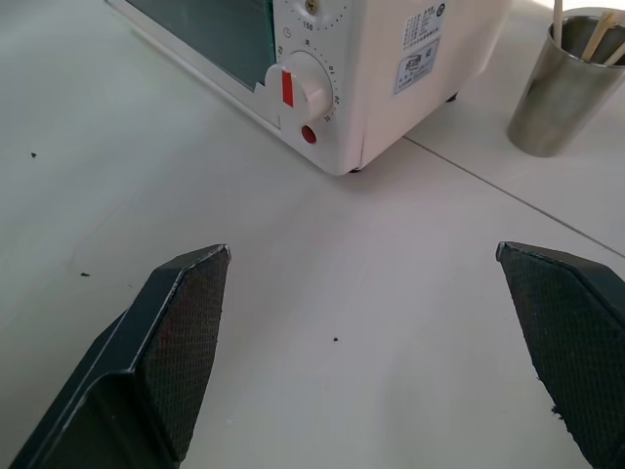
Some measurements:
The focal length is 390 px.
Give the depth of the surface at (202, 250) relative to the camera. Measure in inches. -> ~3.8 inches.
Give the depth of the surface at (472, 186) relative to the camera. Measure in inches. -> ~11.4 inches.
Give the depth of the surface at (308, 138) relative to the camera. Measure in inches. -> ~9.8 inches.
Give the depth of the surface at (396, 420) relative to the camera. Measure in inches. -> ~7.5 inches.
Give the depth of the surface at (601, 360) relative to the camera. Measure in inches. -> ~2.6 inches.
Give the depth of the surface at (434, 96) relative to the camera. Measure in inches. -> ~10.8 inches.
